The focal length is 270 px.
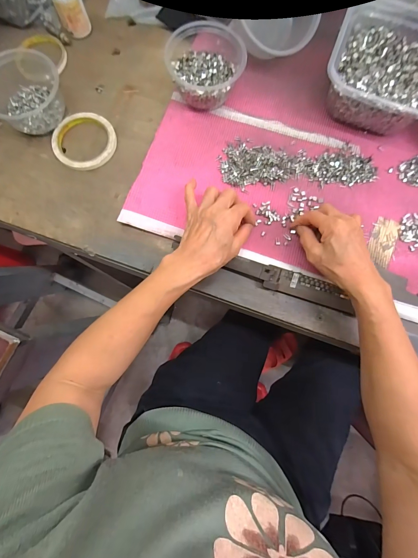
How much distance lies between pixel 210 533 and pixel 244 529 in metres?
0.041

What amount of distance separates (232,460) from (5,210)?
48.6 cm

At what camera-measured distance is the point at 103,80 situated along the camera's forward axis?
18.29 inches

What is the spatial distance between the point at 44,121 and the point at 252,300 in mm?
431

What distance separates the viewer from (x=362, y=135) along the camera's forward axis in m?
0.435

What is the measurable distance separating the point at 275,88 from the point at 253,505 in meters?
0.571

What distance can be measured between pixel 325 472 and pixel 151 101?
69.6 centimetres

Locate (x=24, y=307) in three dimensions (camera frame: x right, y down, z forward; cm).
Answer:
(-62.8, 9.7, 92.2)

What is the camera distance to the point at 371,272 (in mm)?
318

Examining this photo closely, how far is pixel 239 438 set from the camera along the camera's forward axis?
0.421 m

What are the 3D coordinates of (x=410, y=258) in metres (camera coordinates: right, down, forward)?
(0.295, -0.030, 0.397)

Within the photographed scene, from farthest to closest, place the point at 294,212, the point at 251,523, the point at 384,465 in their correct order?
the point at 294,212
the point at 384,465
the point at 251,523

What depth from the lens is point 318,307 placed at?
0.396 meters

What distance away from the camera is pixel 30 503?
0.186 metres

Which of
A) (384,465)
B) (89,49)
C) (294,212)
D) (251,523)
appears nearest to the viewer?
(251,523)

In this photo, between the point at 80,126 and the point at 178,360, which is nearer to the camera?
the point at 80,126

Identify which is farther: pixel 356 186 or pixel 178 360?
pixel 178 360

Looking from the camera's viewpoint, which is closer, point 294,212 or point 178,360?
point 294,212

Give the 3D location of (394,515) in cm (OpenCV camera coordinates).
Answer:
(18.7, 23.8, 27.3)

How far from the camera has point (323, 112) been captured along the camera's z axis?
0.438 meters

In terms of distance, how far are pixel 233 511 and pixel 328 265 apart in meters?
0.275

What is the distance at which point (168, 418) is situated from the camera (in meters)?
0.445

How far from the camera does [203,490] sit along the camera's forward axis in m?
0.258
